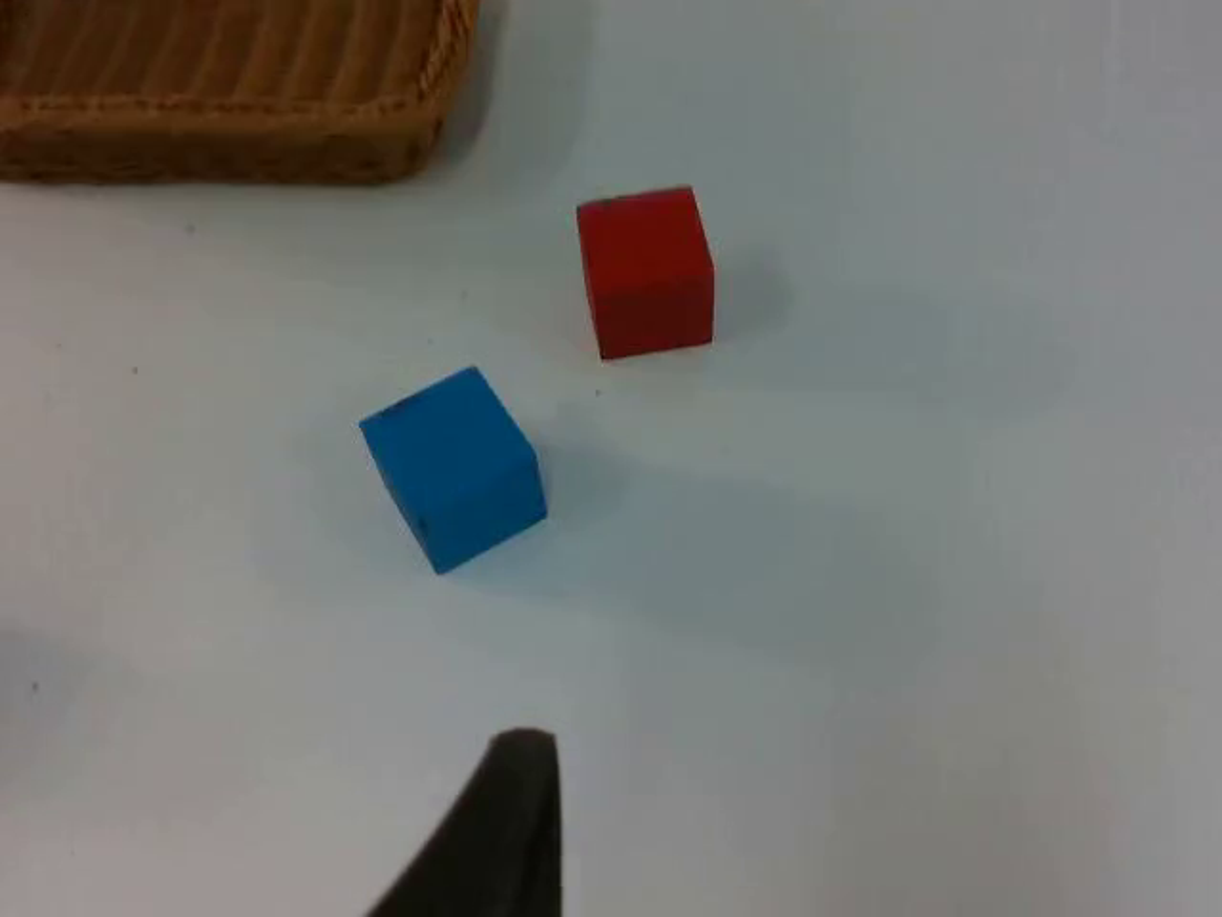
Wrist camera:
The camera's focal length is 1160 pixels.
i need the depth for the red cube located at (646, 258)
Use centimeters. Roughly 46.2 cm.
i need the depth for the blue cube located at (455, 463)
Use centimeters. Roughly 42.1 cm.
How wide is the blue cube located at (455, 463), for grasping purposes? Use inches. My estimate is 2.0 in.
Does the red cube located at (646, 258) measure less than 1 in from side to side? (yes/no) No.
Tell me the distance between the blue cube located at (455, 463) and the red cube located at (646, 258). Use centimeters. roughly 11.6 cm
